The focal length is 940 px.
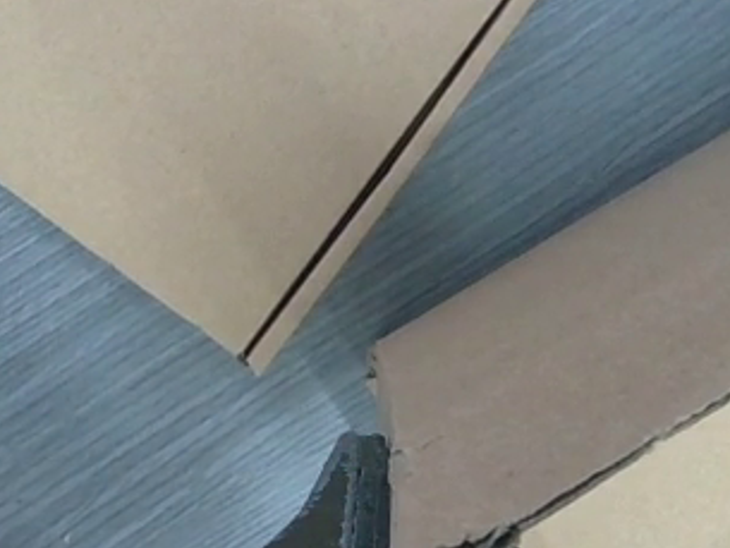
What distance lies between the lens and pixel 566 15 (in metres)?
0.268

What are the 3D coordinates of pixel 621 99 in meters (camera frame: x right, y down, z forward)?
(0.073, -0.050, 0.268)

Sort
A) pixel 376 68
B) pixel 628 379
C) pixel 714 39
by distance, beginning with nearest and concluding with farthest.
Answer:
pixel 628 379 < pixel 376 68 < pixel 714 39

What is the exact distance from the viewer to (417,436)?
0.133m

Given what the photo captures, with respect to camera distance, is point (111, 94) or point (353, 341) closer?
point (111, 94)

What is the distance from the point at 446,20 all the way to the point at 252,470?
0.135 metres

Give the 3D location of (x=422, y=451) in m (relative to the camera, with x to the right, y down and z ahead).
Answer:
(0.008, 0.024, 0.124)

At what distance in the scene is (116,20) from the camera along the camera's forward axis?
238mm

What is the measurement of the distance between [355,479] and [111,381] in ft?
0.553

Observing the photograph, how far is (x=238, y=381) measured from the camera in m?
0.271

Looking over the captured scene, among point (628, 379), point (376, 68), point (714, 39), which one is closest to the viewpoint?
point (628, 379)

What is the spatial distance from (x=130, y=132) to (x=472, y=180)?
0.308ft

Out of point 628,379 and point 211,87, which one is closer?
point 628,379

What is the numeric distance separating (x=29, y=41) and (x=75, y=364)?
8.9 cm

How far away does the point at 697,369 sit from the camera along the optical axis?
0.104 metres

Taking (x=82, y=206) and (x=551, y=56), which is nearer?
(x=82, y=206)

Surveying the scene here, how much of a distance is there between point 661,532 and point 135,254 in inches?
6.60

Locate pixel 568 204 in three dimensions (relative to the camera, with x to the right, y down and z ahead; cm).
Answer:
(5.8, -2.0, 26.9)

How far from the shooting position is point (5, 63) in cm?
23.9

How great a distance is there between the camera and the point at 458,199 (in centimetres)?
26.9

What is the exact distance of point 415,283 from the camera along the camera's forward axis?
0.886 ft

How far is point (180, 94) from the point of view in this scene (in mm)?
239

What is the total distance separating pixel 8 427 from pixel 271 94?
124 mm
